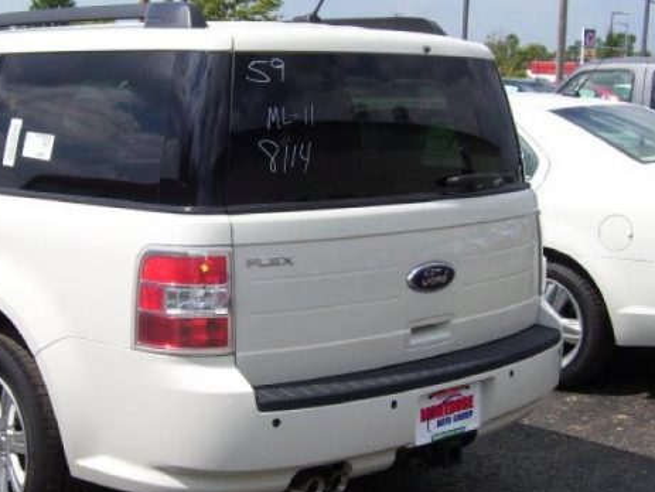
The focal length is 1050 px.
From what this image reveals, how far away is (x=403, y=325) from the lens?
11.8ft

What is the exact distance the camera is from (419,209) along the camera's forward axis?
3.65m

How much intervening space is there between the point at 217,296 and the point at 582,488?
7.21 ft

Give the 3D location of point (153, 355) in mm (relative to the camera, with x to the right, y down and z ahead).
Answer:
(-526, 332, 3151)

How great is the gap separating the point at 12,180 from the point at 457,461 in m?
1.90

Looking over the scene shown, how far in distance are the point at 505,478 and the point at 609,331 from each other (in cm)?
155

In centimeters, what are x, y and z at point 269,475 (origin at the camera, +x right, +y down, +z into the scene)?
(-18, 71, 324)

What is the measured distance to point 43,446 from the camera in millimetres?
3469

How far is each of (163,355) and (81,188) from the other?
69cm

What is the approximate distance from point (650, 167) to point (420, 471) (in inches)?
90.0

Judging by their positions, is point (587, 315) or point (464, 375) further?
point (587, 315)

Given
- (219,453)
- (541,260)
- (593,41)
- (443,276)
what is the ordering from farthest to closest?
(593,41) > (541,260) > (443,276) > (219,453)

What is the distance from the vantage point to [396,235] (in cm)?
354

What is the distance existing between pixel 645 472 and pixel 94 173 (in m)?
2.84

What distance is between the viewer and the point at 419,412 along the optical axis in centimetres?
355

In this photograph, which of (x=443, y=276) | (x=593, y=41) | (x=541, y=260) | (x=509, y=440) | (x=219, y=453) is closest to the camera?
(x=219, y=453)

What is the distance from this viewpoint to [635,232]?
569 centimetres

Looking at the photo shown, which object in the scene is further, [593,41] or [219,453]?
[593,41]

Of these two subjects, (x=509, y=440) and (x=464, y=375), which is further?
(x=509, y=440)

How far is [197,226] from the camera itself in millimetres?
3116

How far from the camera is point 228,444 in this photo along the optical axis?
313cm

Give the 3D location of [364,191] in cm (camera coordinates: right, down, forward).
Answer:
(12, -18, 354)

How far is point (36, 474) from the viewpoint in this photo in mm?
3502
